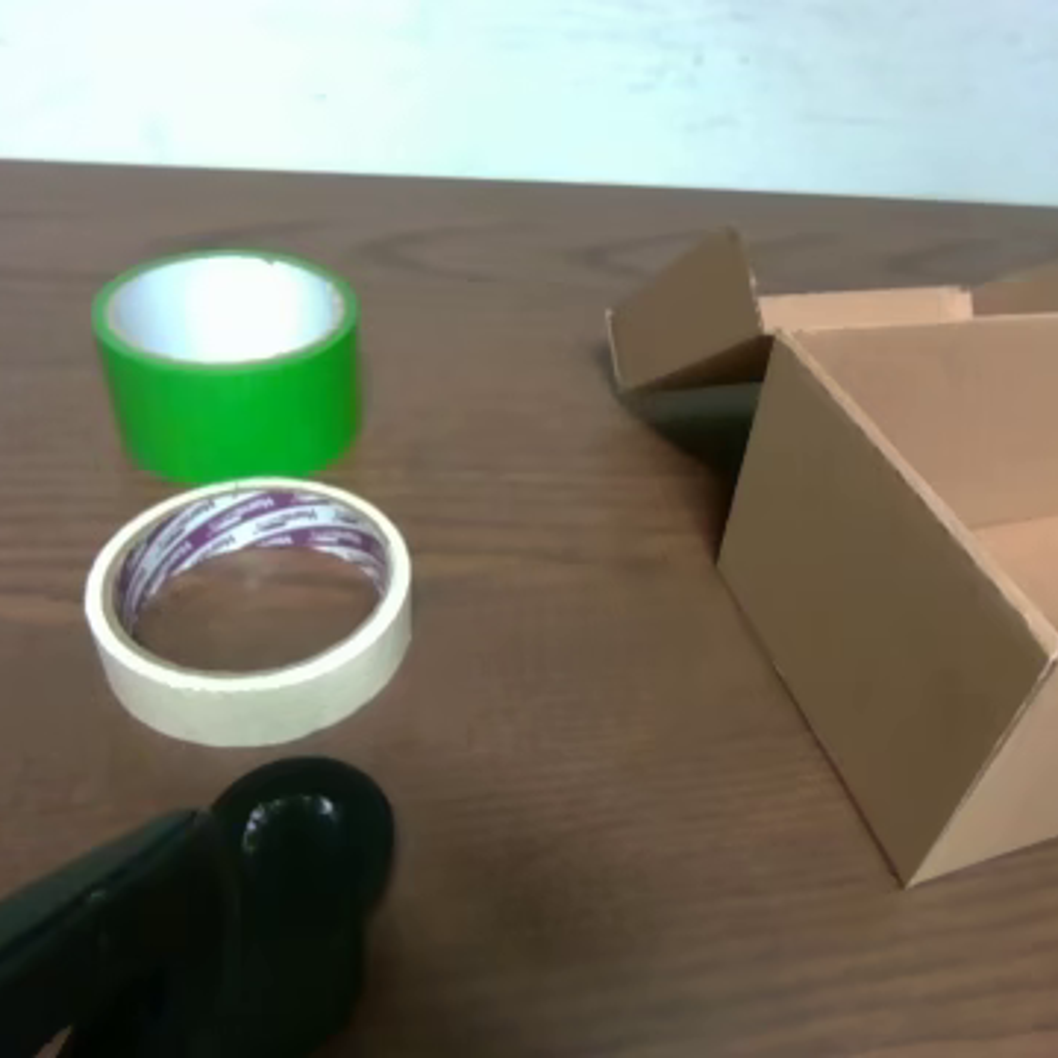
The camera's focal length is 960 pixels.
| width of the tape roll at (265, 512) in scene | 8.7 cm |
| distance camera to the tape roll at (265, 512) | 31.6 cm |
